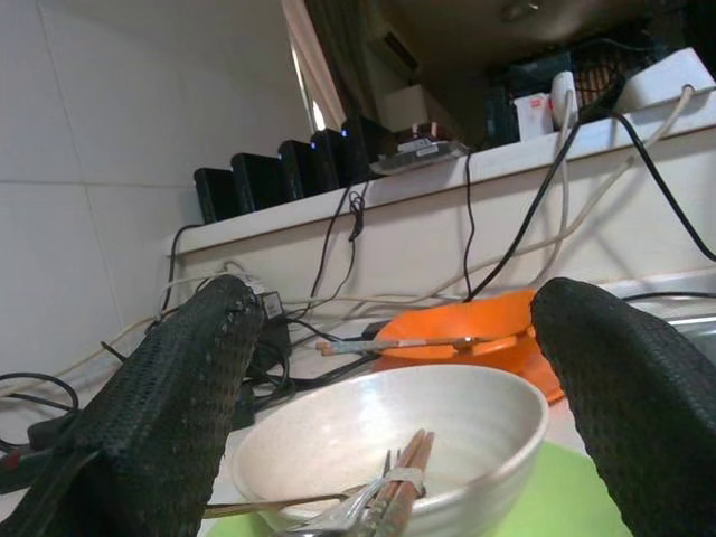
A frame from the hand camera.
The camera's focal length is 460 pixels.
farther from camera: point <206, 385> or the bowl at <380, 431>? The bowl at <380, 431>
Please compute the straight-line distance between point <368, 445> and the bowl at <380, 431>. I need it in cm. About 1.2 cm
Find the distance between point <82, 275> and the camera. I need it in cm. About 64.9 cm
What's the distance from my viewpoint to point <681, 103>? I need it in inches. About 17.9 in
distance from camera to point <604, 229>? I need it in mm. About 560 mm
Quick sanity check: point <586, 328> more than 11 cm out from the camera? No
